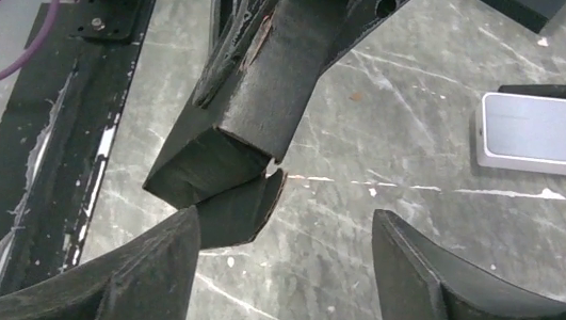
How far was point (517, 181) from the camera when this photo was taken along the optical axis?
0.422 metres

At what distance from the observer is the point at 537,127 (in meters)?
0.419

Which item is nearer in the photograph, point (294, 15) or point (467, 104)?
point (294, 15)

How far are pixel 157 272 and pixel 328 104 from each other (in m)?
0.380

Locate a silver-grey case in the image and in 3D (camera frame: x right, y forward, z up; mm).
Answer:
(538, 132), at (238, 417, 25)

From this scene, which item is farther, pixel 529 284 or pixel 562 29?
pixel 562 29

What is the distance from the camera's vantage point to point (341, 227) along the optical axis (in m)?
0.413

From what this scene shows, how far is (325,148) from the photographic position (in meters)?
0.447

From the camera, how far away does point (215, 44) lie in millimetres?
213

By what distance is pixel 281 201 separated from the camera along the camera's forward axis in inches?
16.81

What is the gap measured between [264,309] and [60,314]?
0.334 metres

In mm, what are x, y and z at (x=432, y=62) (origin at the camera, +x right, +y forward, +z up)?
(158, 482, 103)

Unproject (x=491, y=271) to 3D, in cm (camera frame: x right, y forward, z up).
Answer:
(18.0, 38.9, -9.6)

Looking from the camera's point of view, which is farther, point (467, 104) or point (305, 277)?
point (467, 104)

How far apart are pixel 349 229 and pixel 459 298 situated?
341mm

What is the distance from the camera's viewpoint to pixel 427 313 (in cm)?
7.7

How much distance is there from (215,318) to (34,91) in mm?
303

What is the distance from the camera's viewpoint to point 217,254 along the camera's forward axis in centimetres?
40.9
